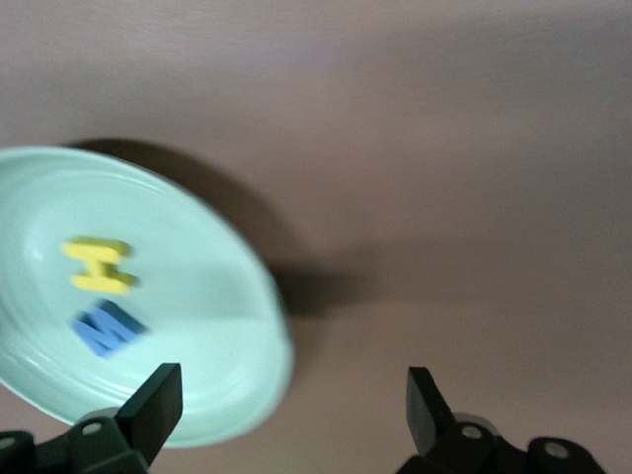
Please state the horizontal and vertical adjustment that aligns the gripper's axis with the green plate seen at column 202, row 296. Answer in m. Left 0.056 m, up 0.026 m
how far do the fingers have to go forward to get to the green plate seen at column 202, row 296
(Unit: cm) About 5.5 cm
